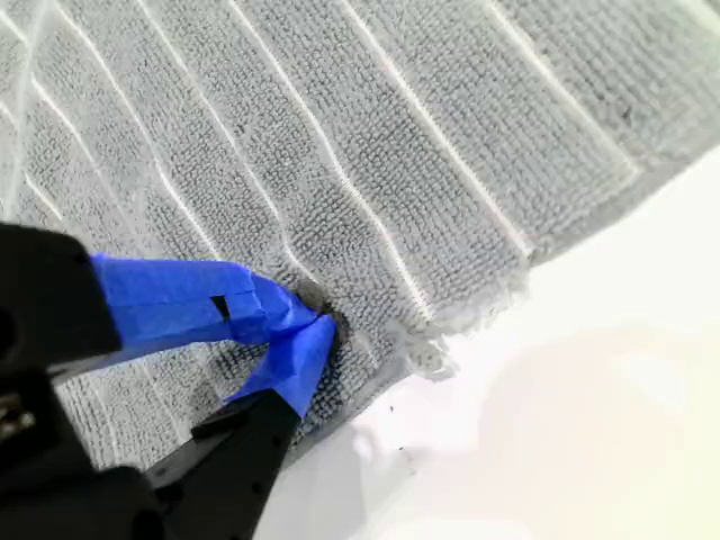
the spot at (379, 507) or the spot at (523, 401) in front: spot at (523, 401)
the spot at (422, 298) depth (from camera) (m): 0.121
Euclidean distance the spot at (449, 467) to the spot at (422, 298) (m): 0.045
dist the spot at (303, 268) to the spot at (523, 401) (m): 0.064
farther from viewpoint the spot at (303, 268) vs the spot at (117, 38): spot at (117, 38)
sensor-to-spot at (449, 467) distance (m): 0.130
distance the spot at (467, 18) to the spot at (379, 507) (m): 0.127
the spot at (467, 18) observed depth (m): 0.112
